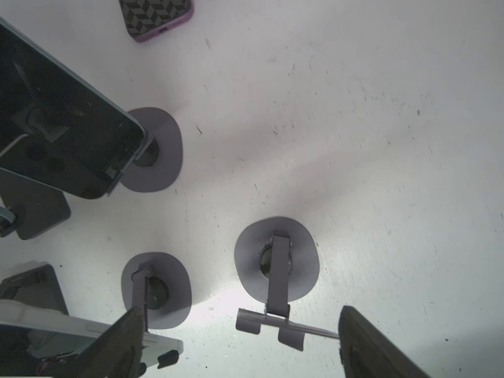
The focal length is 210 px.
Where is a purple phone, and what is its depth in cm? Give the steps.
Pixel: (149, 16)
Edges: (124, 21), (186, 21)
Span in the image = 186 - 124 = 62 px
Actual span: about 6.5 cm
Depth = focal length * actual span / span in the image = 210 * 6.5 / 62 = 22.0 cm
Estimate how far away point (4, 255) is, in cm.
26.5
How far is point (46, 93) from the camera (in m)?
0.119
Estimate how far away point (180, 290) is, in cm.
23.3
